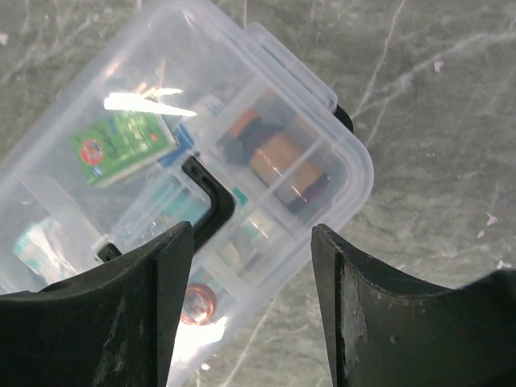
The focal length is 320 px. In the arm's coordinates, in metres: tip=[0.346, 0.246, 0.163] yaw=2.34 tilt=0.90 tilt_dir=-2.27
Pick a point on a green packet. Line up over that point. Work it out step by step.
Green packet: pixel (122, 145)
Going straight down, the gripper lands at: (264, 222)
Offset right in the picture: about -0.084 m
Offset up in the picture: about 0.044 m
Picture right, in the arm's axes = (cos(yaw), sin(yaw)) = (cos(2.34), sin(2.34)) = (-0.696, 0.718)
Picture up, in the arm's axes = (-sin(yaw), cos(yaw)) = (-0.718, -0.696)
Move = offset right * picture right + offset up * picture up = -0.084 * (-0.696, 0.718) + 0.044 * (-0.718, -0.696) = (0.027, -0.091) m
New position = tip + move = (0.346, 0.246) + (0.027, -0.091) = (0.373, 0.155) m
Distance to move = sqrt(0.027^2 + (-0.091)^2) = 0.095 m
Lined up before the move (within 0.02 m)? 0.095 >= 0.02, so no
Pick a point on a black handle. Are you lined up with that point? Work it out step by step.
Black handle: pixel (214, 201)
Going straight down, the gripper lands at: (264, 222)
Offset right in the picture: about -0.026 m
Offset up in the picture: about 0.012 m
Picture right, in the arm's axes = (cos(yaw), sin(yaw)) = (cos(2.34), sin(2.34)) = (-0.696, 0.718)
Picture up, in the arm's axes = (-sin(yaw), cos(yaw)) = (-0.718, -0.696)
Move = offset right * picture right + offset up * picture up = -0.026 * (-0.696, 0.718) + 0.012 * (-0.718, -0.696) = (0.009, -0.027) m
New position = tip + move = (0.346, 0.246) + (0.009, -0.027) = (0.355, 0.219) m
Distance to move = sqrt(0.009^2 + (-0.027)^2) = 0.028 m
Lined up (within 0.02 m)? 0.028 >= 0.02, so no
